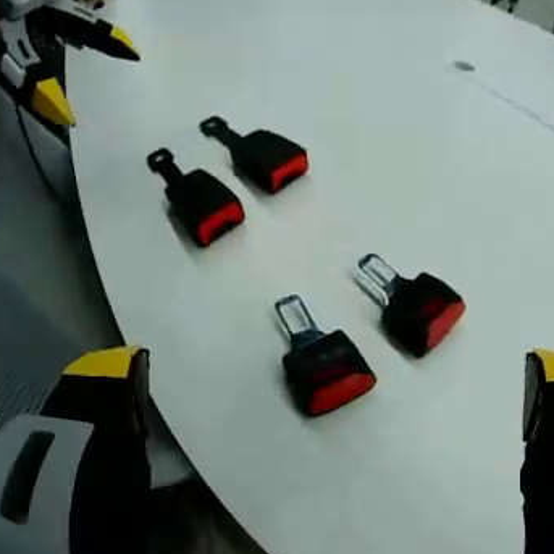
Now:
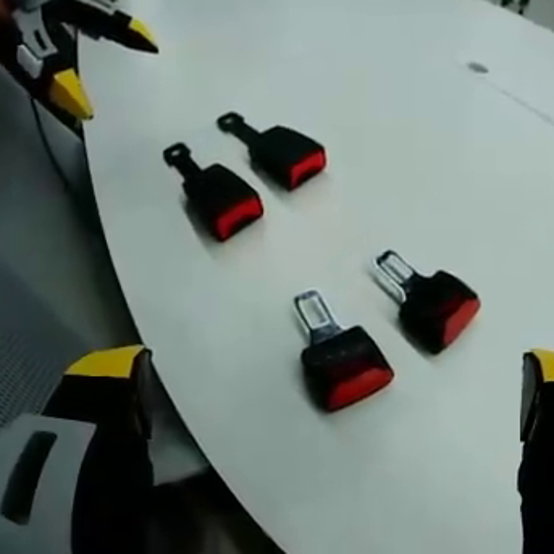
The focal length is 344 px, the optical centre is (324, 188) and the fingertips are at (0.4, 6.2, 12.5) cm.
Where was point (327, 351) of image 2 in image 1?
[309, 356]
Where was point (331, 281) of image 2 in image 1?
[313, 285]
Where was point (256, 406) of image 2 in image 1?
[239, 410]
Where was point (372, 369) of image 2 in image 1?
[353, 373]
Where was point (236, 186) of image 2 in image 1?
[218, 191]
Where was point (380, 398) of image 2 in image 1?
[363, 402]
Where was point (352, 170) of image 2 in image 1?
[335, 172]
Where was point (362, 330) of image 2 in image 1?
[343, 334]
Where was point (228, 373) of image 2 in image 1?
[212, 379]
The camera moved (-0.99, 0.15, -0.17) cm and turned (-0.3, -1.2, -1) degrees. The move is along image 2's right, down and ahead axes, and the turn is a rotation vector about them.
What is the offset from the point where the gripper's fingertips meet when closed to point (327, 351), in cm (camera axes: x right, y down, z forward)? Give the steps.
Match in image 1: (309, 356)
Lens distortion: too large to triangulate
Depth: about 20.3 cm
Right of the camera: about 0.2 cm
Down from the camera: about 10.5 cm
From the fingertips = (right, down, depth) - fingertips = (0.2, 10.5, 20.3) - (0.4, 6.2, 12.5) = (-0.2, 4.3, 7.8) cm
Is that point where the fingertips would close? no
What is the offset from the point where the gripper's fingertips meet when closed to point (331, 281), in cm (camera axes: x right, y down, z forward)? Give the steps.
Match in image 1: (313, 285)
Lens distortion: too large to triangulate
Depth: about 26.6 cm
Right of the camera: about 0.6 cm
Down from the camera: about 7.4 cm
From the fingertips = (right, down, depth) - fingertips = (0.6, 7.4, 26.6) - (0.4, 6.2, 12.5) = (0.2, 1.2, 14.1) cm
Is that point where the fingertips would close? no
